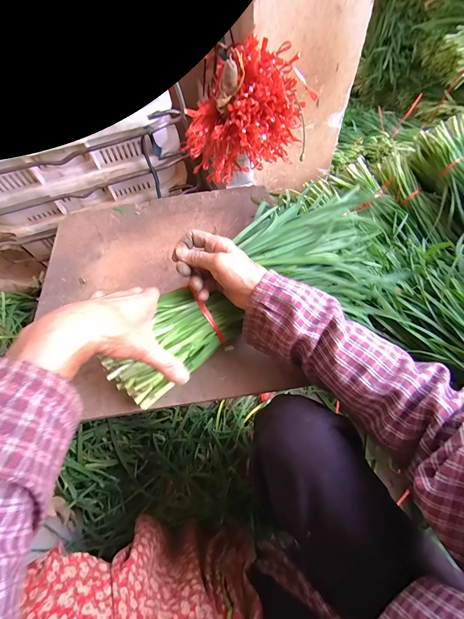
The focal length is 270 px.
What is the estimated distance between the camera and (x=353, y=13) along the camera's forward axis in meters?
0.54

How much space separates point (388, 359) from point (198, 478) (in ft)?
1.61

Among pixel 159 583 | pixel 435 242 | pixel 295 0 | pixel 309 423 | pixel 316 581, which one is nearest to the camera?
pixel 309 423

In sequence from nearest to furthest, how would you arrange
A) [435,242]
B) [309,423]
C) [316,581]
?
1. [309,423]
2. [316,581]
3. [435,242]

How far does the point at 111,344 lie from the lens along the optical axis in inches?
8.32

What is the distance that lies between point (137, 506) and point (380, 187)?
984 millimetres

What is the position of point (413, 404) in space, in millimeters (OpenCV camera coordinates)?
(167, 88, 249)

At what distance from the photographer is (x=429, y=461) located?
0.720 feet

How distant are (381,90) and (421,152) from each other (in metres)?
0.91

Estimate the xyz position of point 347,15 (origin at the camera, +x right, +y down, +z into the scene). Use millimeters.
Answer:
(230, -583, 536)

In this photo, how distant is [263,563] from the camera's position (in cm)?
37.8

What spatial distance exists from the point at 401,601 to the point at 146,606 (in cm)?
25.0

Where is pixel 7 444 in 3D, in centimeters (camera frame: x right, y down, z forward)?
(-11.9, 7.1, 14.3)

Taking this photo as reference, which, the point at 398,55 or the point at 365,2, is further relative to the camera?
the point at 398,55

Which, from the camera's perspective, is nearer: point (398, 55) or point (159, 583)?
point (159, 583)

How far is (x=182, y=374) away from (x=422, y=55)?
1623mm

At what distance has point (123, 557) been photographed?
327 mm

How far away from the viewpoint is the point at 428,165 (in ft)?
2.20

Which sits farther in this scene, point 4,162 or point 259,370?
point 4,162

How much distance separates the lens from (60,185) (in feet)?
1.82

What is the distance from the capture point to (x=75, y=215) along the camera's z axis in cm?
57.4

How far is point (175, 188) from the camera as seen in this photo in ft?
2.15

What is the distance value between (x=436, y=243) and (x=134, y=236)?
0.68 meters
